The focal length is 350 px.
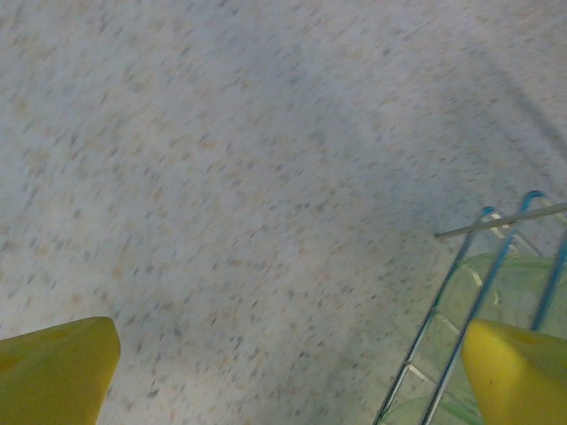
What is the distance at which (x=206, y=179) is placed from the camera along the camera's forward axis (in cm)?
16.1

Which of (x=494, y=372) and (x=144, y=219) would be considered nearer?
(x=494, y=372)

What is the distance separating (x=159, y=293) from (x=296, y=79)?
0.128 metres

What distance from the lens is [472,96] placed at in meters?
0.237

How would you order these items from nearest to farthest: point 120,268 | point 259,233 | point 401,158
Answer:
point 120,268 → point 259,233 → point 401,158

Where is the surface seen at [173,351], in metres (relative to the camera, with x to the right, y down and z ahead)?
(-0.048, 0.060, 0.148)

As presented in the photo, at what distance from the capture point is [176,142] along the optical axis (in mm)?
158

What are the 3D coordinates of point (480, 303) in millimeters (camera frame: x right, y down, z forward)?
(121, 56, 211)

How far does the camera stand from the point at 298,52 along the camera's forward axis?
7.39 inches

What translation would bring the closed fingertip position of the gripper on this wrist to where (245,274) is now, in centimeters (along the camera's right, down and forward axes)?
(-1.9, -0.5, 7.0)

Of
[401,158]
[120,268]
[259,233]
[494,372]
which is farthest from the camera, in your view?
[401,158]

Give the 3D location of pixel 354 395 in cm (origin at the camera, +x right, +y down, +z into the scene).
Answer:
(3.7, 9.5, 17.8)

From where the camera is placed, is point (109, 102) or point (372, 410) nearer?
point (109, 102)

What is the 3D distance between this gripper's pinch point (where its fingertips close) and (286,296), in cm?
7.7

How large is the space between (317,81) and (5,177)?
5.95 inches

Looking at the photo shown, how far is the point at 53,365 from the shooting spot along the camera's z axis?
0.070 m

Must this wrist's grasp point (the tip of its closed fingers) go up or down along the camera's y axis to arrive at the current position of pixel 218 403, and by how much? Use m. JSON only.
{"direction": "down", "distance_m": 0.051}

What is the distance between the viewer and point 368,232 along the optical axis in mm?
192

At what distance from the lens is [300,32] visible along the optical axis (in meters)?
0.190

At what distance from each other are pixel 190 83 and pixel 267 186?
0.061m

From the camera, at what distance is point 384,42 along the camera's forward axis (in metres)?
0.212

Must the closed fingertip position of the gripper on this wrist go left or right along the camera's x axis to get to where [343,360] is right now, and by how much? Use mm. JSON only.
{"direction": "right", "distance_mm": 30}

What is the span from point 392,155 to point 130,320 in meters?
0.163

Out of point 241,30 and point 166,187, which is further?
point 241,30

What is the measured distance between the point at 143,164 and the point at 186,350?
0.084 metres

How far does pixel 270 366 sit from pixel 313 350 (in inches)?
0.91

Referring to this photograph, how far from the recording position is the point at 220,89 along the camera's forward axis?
168 mm
